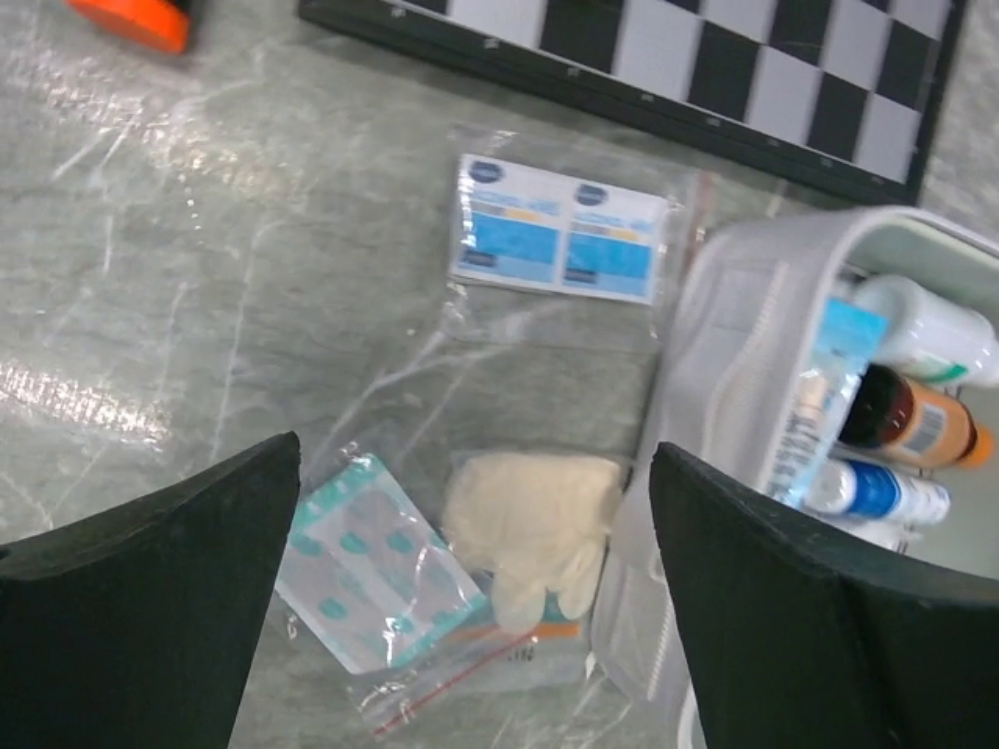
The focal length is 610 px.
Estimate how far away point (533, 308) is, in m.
0.276
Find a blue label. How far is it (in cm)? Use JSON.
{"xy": [879, 492], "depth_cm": 32.2}
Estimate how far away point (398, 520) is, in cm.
26.8
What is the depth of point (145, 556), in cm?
8.4
